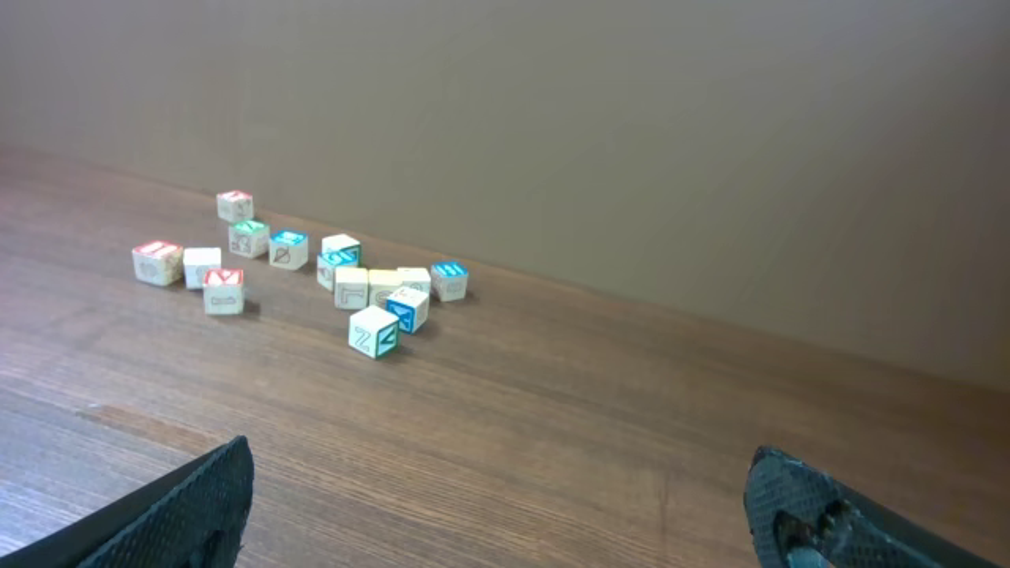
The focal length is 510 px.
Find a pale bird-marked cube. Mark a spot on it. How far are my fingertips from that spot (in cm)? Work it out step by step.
Where the fingertips would meet: at (499, 470), depth ≈ 9.5 cm
Pale bird-marked cube: at (373, 330), depth ≈ 42.0 cm
Ahead = object depth - fingertip depth = 42.0 - 9.5 = 32.5 cm
Right of the fingertips ≈ -10.4 cm
Down from the fingertips ≈ 0.5 cm
Straight-line distance = √(ahead² + right² + down²) = √(32.5² + (-10.4)² + 0.5²) = 34.1 cm
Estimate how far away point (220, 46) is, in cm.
61.6
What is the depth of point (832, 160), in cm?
53.1
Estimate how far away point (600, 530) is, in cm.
31.6
